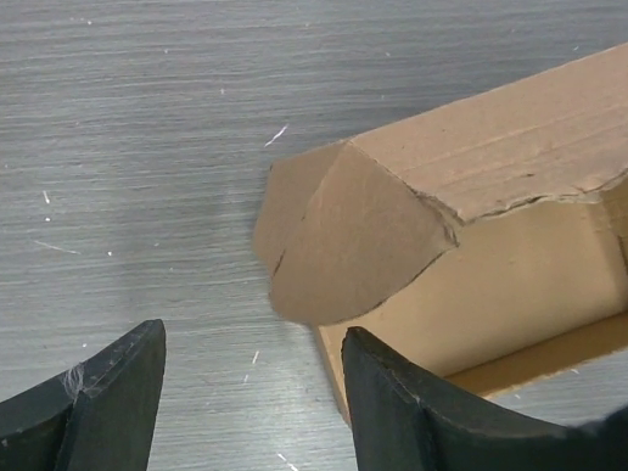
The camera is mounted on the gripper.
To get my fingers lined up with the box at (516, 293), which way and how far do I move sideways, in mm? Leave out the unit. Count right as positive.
+206

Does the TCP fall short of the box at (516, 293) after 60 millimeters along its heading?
yes

